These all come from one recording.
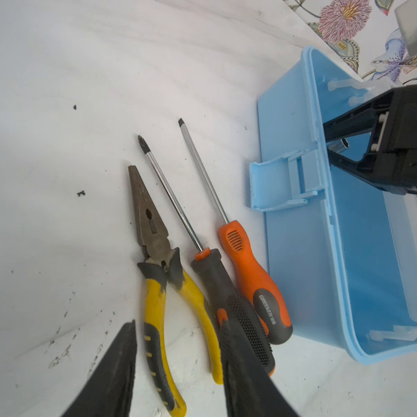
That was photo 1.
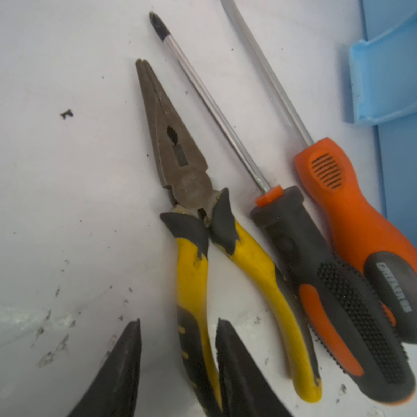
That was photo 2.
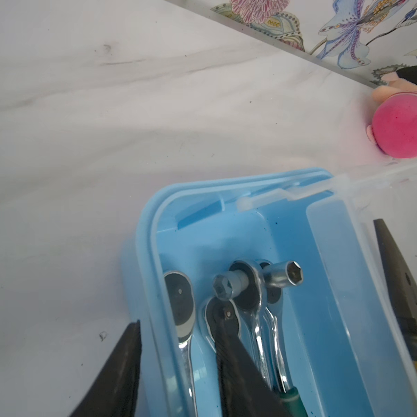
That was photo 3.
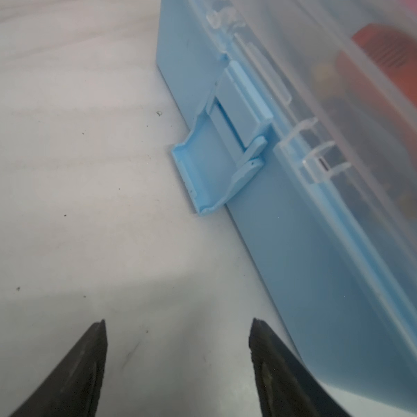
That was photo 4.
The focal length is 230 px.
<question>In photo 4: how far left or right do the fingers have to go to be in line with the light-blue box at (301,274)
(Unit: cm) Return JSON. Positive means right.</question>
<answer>{"right_cm": 5.7}</answer>
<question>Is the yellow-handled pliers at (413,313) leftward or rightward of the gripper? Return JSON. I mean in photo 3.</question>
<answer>{"answer": "right"}</answer>
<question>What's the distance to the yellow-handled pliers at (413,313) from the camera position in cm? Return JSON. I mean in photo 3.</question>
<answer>{"answer_cm": 13.8}</answer>
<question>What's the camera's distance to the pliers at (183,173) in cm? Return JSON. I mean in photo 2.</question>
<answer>{"answer_cm": 10.3}</answer>
